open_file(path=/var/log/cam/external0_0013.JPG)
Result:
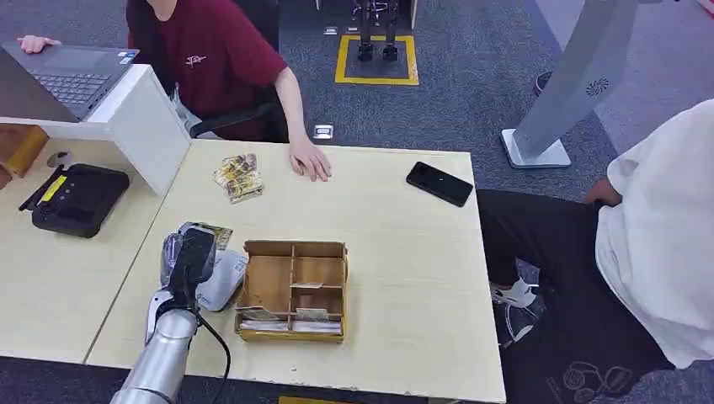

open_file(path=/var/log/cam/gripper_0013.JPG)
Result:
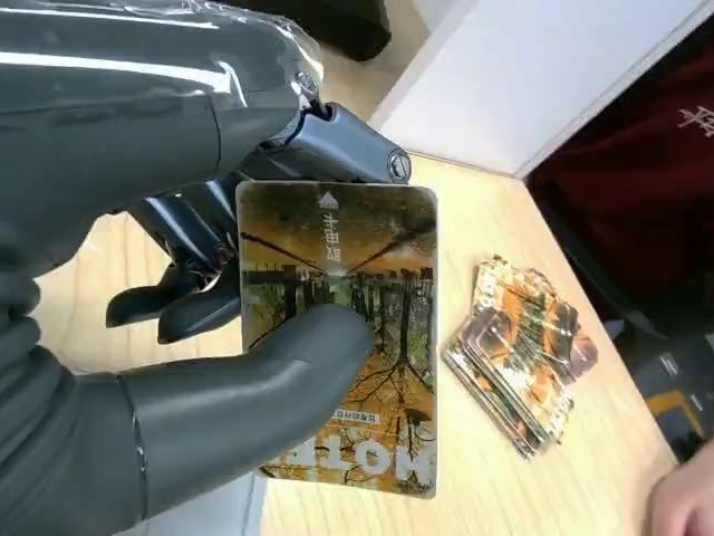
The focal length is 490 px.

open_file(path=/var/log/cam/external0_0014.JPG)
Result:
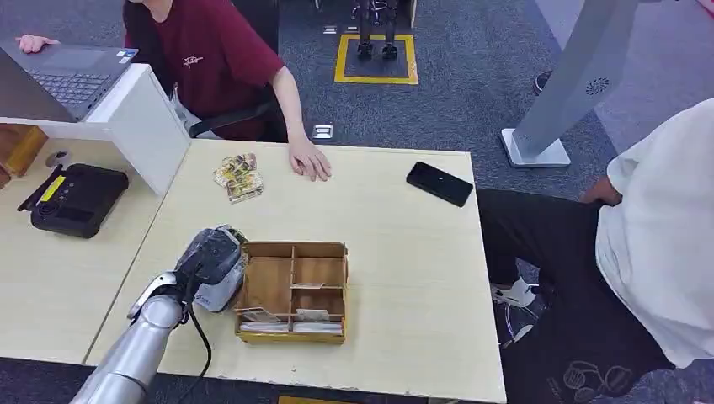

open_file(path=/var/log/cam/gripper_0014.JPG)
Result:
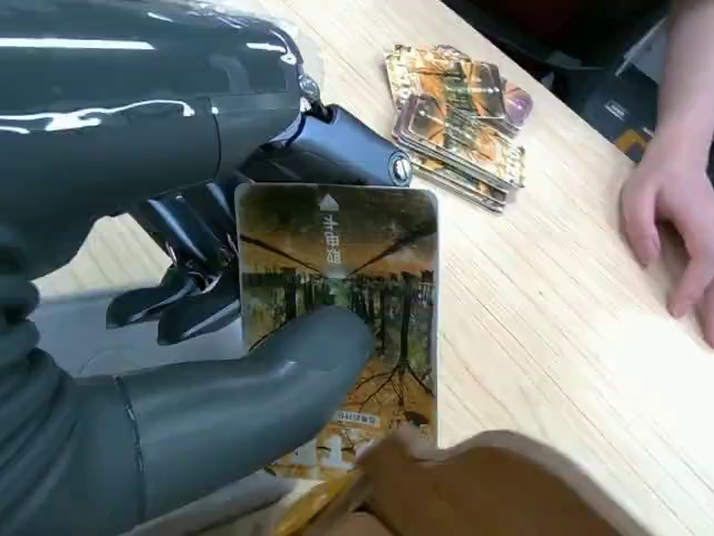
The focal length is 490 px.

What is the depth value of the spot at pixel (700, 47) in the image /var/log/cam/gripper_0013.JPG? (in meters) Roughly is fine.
Roughly 0.54 m.

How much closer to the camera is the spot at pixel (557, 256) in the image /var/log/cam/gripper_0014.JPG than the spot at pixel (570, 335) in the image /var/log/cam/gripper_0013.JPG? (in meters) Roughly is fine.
0.07 m.

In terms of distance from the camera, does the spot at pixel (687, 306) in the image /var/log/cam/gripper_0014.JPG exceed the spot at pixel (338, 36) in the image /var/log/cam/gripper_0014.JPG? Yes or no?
No.

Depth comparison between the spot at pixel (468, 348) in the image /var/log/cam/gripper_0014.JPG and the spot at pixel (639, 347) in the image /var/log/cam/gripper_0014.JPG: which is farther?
The spot at pixel (639, 347) in the image /var/log/cam/gripper_0014.JPG.

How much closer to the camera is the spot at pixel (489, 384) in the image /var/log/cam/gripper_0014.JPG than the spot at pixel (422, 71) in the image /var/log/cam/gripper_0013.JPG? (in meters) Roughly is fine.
0.11 m.

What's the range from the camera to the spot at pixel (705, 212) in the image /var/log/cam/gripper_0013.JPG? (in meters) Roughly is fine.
Roughly 0.53 m.

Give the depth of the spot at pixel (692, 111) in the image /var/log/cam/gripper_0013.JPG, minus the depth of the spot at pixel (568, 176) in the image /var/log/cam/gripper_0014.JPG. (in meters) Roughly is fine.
0.18 m.

